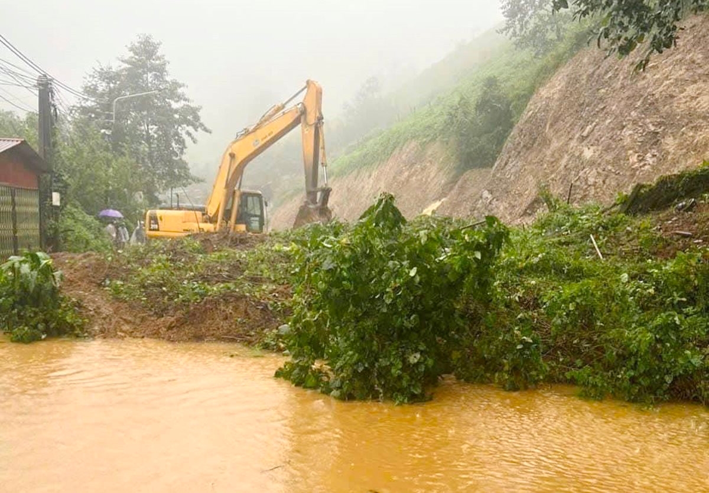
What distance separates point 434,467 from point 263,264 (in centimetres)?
740

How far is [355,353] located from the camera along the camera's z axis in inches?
219

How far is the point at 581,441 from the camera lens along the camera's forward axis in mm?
4430

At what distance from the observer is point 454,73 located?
67.3 m

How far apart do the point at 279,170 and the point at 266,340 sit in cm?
6320

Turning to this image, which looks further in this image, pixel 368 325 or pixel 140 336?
pixel 140 336

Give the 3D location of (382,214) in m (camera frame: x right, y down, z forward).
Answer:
(0.26, -0.30, 5.73)

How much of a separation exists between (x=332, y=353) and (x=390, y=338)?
0.57 m

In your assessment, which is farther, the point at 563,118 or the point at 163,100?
the point at 163,100

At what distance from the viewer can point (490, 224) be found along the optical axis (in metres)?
5.72

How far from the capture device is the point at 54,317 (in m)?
8.37

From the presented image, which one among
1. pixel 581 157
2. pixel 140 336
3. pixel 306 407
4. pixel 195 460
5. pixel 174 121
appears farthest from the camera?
pixel 174 121

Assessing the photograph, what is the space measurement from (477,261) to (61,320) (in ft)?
19.3

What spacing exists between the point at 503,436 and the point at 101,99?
3373cm

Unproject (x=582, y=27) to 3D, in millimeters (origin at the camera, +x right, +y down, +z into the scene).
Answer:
(8780, -8450, 23609)

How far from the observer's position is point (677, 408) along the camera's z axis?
5242 millimetres

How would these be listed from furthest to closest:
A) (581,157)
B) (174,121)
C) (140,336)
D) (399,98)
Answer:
(399,98) > (174,121) > (581,157) > (140,336)

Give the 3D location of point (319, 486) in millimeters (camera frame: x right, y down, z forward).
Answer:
(-200, 1395, 3553)

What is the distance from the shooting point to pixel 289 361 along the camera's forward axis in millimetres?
6582

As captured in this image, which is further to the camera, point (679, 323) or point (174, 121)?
point (174, 121)

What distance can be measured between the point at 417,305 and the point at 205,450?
2.40 meters

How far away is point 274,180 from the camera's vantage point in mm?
67000

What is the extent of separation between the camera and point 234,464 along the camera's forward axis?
12.7 ft
